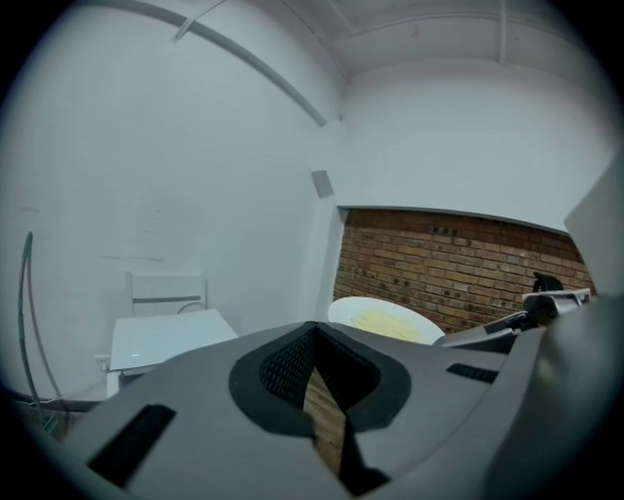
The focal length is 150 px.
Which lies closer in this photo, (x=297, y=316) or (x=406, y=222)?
(x=406, y=222)

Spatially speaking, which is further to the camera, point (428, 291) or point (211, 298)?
point (428, 291)

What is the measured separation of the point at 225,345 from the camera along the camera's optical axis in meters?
0.07

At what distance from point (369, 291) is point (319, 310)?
1.430 feet

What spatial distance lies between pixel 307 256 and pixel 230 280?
623 mm

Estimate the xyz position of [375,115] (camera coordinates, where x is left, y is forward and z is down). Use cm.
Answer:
(-53.3, 95.8, -113.8)

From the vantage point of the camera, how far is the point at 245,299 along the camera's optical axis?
82.7 cm

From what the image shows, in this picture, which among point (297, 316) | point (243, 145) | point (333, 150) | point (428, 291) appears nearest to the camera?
point (243, 145)

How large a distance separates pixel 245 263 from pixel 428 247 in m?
1.19

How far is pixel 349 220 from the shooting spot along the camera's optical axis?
127.0cm

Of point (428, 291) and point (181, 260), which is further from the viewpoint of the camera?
point (428, 291)

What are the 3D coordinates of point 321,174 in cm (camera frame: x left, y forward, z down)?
(-7.0, 104.8, -56.5)

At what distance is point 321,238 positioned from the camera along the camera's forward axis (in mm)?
1159

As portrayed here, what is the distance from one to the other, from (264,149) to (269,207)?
0.34 metres

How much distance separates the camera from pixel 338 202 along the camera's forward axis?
1143mm

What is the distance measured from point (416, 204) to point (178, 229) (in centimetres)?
128.4

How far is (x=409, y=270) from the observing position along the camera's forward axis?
96.6cm

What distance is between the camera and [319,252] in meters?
1.16

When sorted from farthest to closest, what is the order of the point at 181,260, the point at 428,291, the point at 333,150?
1. the point at 333,150
2. the point at 428,291
3. the point at 181,260

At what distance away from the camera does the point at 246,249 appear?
793 millimetres

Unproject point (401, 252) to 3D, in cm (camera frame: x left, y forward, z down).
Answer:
(-65.3, 100.8, 2.3)

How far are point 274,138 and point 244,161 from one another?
27.0cm

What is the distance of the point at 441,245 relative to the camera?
84.0cm
